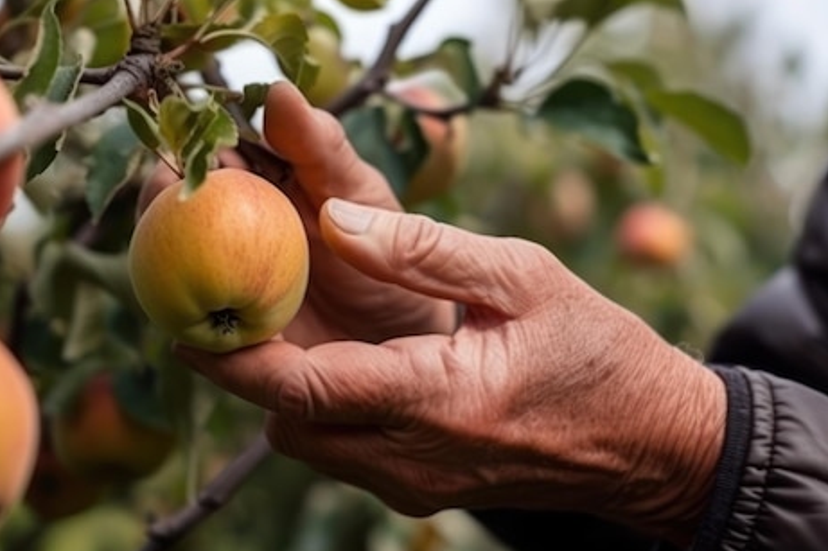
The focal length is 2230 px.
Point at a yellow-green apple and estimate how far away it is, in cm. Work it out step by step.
Position in the image: (220, 261)
Endpoints: (140, 306), (299, 216)
Apparent span = √((299 - 140)² + (306 - 216)²) = 183 px
Physical span ≈ 6.4 cm
Depth = focal length × physical span / apparent span = 2230 × 6.4 / 183 = 78.0 cm
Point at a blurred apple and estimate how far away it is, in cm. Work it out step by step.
Position in the image: (437, 142)
Endpoints: (430, 87), (437, 196)
Apparent span = √((437 - 430)² + (196 - 87)²) = 109 px
Physical span ≈ 5.3 cm
Depth = focal length × physical span / apparent span = 2230 × 5.3 / 109 = 108.4 cm
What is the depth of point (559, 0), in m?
1.076
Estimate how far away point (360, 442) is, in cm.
86.0
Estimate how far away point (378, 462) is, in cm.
86.4
